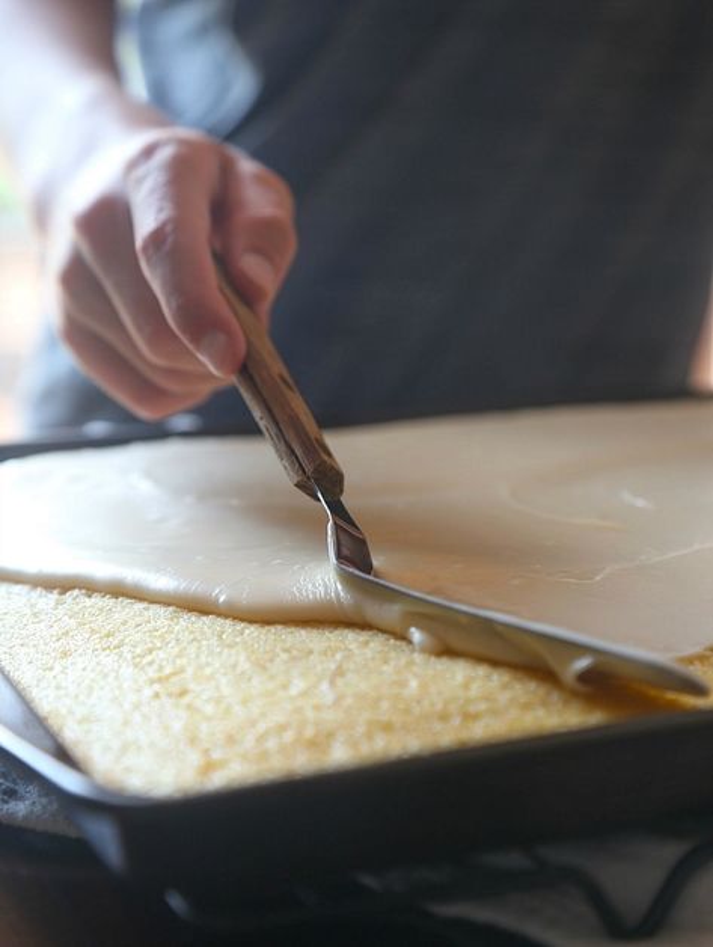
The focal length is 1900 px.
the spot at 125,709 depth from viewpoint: 21 inches
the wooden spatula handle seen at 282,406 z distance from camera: 26 inches
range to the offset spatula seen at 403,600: 23 inches
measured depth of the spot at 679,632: 22 inches
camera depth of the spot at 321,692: 21 inches
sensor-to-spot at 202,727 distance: 21 inches
